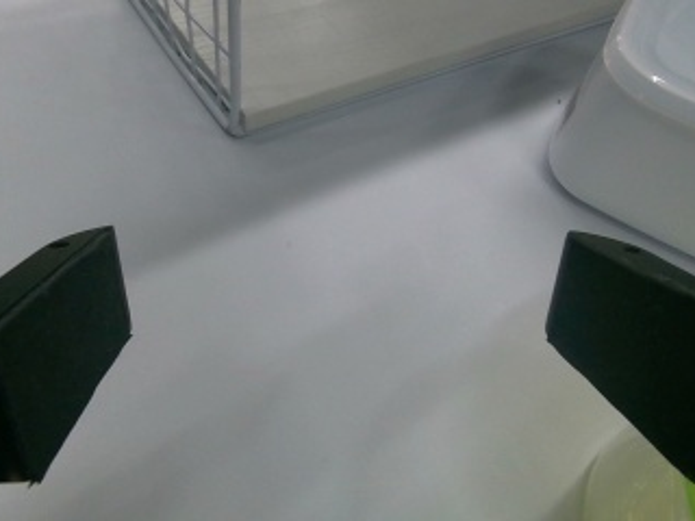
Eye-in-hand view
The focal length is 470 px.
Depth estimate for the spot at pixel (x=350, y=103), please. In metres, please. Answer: Somewhere near 0.237 m.
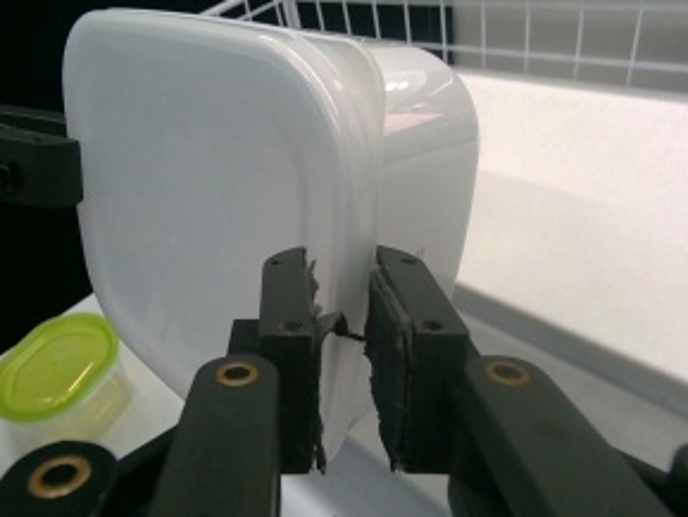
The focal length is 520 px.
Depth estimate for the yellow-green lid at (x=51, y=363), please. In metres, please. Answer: Somewhere near 0.393 m.
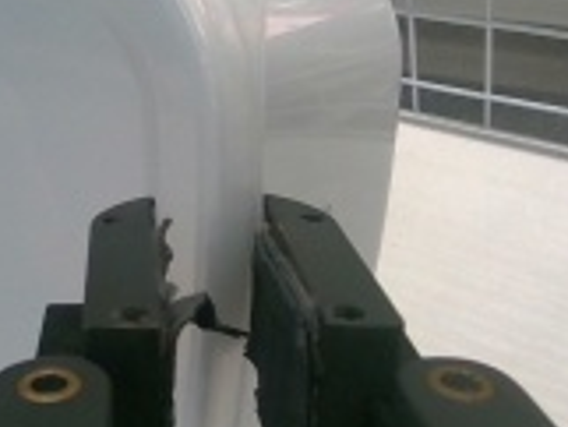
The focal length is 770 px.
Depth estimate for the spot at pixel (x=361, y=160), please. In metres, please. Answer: Somewhere near 0.169 m.
